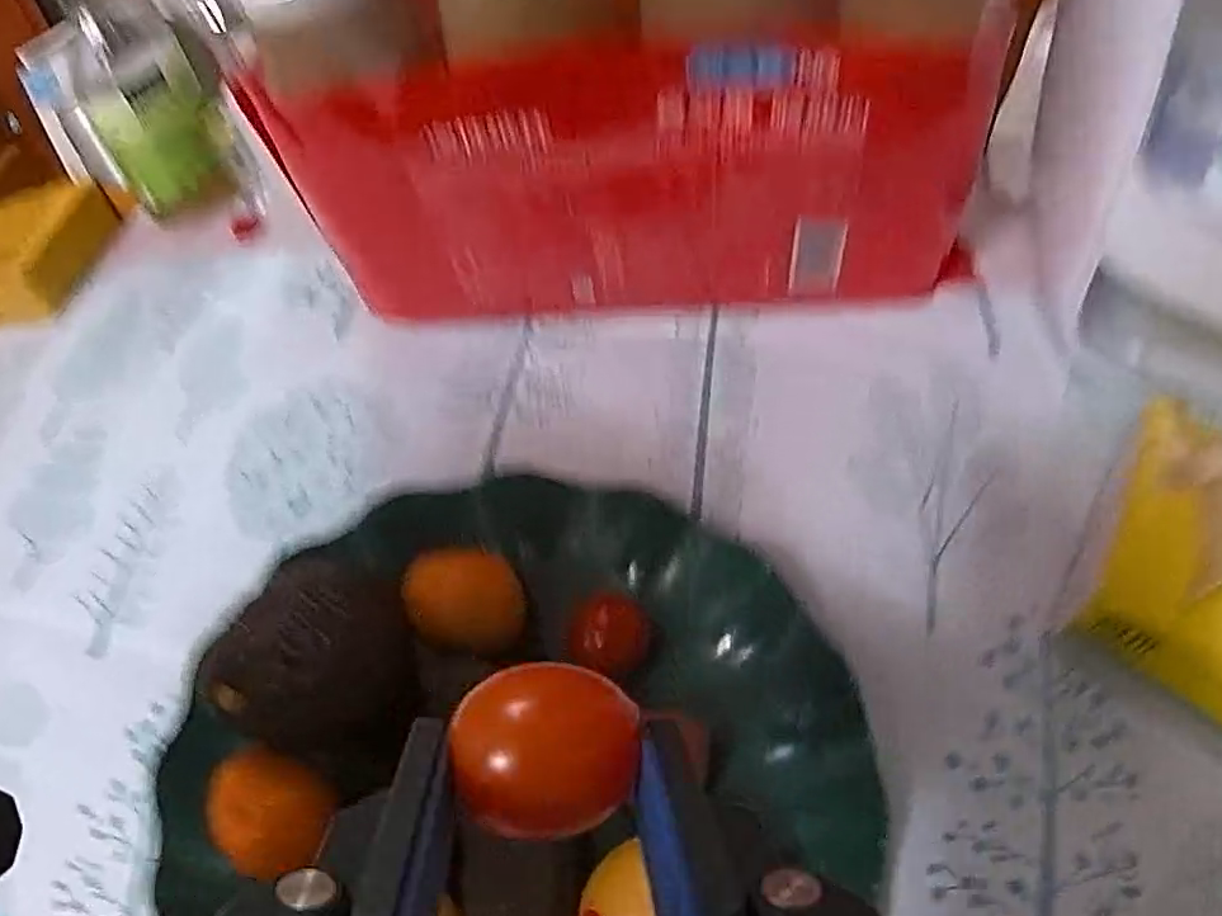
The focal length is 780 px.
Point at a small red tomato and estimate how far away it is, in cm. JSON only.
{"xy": [543, 745], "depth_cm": 11.1}
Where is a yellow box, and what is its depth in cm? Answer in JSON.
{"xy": [15, 259], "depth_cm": 41.4}
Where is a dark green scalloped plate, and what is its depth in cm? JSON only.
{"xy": [741, 654], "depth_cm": 24.1}
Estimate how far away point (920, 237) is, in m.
0.275
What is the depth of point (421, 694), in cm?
24.4
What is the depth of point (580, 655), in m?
0.242
